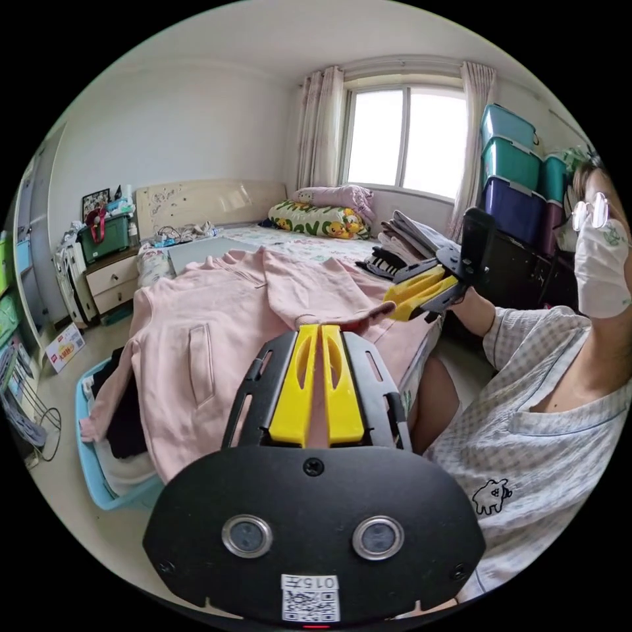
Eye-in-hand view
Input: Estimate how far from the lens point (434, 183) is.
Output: about 2.26m
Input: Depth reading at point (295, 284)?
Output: about 0.84m
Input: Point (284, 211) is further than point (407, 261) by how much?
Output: about 1.84m
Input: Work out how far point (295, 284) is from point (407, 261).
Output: about 0.74m
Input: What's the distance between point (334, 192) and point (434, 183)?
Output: about 1.79m
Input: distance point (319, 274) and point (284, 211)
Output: about 2.63m
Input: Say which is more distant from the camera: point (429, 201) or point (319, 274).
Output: point (429, 201)
